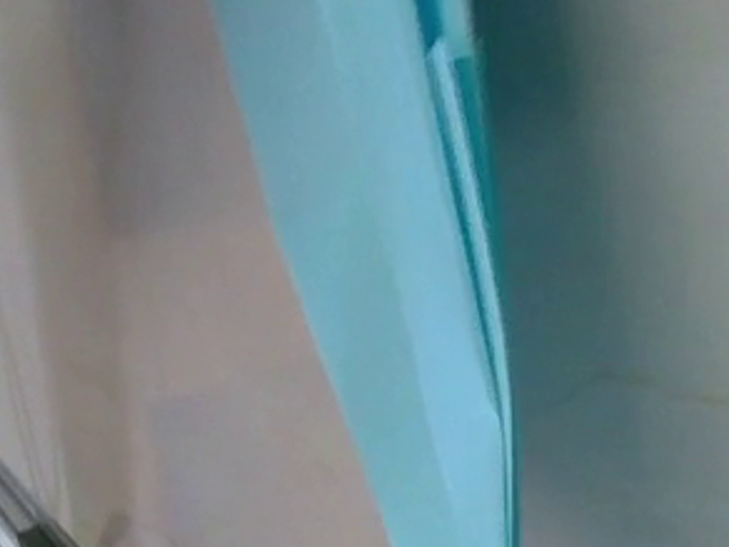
Query: Could you estimate how far the spot at (245,11) is from the camera (inches)? Format: JSON
Result: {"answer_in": 6.5}
Query: Is the camera more than 8 inches away from the spot at (702,28)? Format: JSON
Result: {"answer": false}
Query: Which is further into the scene, the spot at (295,81) or the spot at (670,43)? Format: JSON
Result: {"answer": "spot at (295,81)"}
Query: Range to the spot at (168,393) (inches)? Format: JSON
Result: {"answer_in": 10.0}
